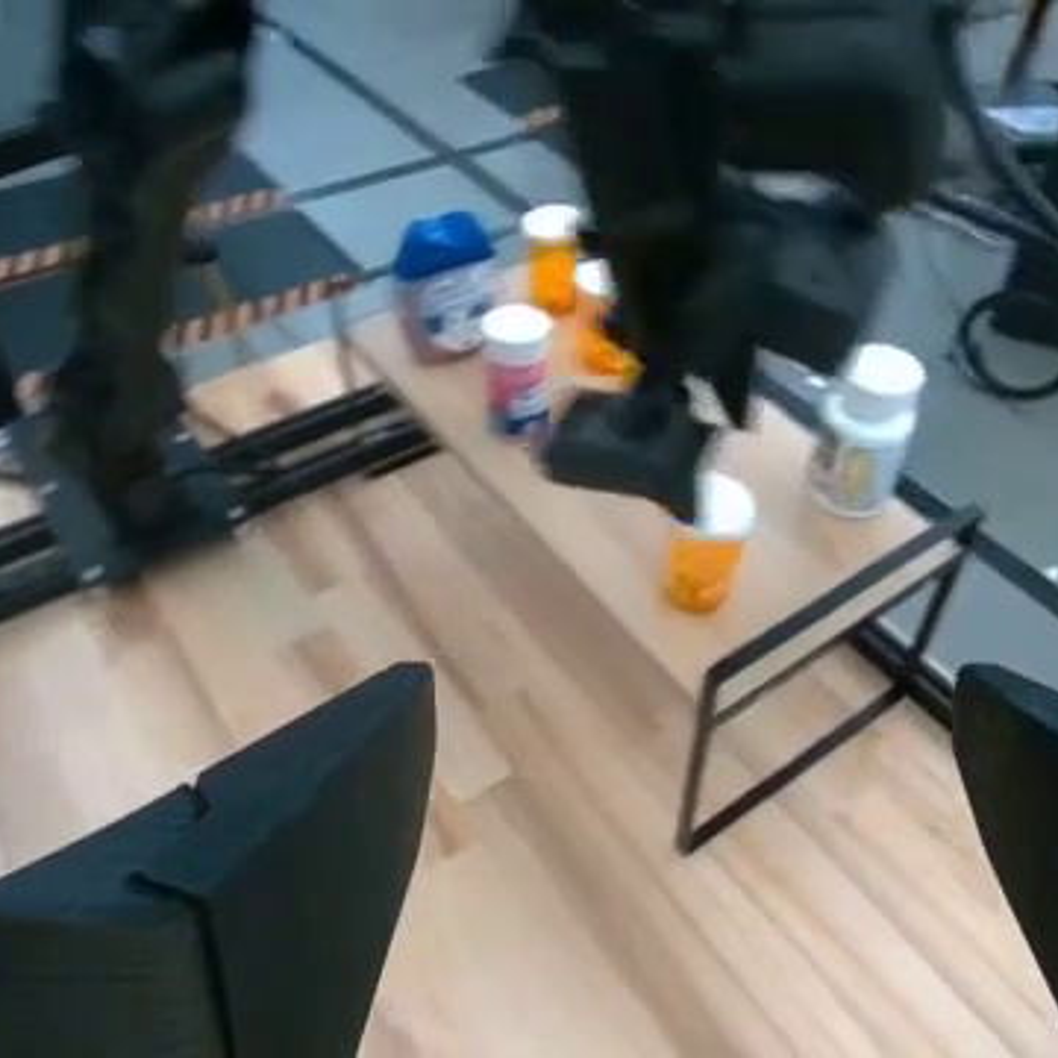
[request] What is the depth value of the white bottle seen at <868, 412>?
[reply] Close to 51.8 centimeters.
[request] Planning a pinch grasp on the white bottle seen at <868, 412>: how wide is it?
[reply] Probably around 4.8 centimeters.
[request] What would a ruler say the white bottle seen at <868, 412> is, lengthwise?
[reply] Around 10.1 centimeters long.
